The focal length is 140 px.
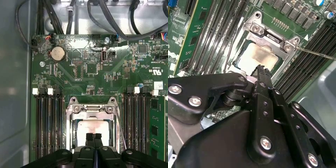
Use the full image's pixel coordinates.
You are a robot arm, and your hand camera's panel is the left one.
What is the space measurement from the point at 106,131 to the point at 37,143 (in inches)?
3.86

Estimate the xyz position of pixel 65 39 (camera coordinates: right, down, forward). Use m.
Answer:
(-0.027, -0.065, 0.205)

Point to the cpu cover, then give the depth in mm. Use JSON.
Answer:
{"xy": [90, 109], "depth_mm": 192}

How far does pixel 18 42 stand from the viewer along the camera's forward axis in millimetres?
173

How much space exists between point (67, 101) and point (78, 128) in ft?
0.135

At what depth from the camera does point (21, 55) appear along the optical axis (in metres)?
0.180

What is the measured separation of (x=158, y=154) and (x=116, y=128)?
0.189 feet

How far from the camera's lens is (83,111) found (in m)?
0.193

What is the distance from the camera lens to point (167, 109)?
19.5 cm

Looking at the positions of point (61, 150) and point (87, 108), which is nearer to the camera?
point (61, 150)

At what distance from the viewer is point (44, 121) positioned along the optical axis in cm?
19.8

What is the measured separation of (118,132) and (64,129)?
76 millimetres

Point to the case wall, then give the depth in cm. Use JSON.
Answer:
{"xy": [3, 87], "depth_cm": 14.2}

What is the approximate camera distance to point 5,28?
145mm

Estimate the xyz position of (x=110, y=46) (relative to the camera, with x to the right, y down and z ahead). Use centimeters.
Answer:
(3.8, -5.5, 20.2)

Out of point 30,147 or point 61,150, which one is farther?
point 30,147

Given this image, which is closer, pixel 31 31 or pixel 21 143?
pixel 21 143

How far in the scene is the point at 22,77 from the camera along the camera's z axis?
18.5cm

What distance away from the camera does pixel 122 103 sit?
19.7 centimetres
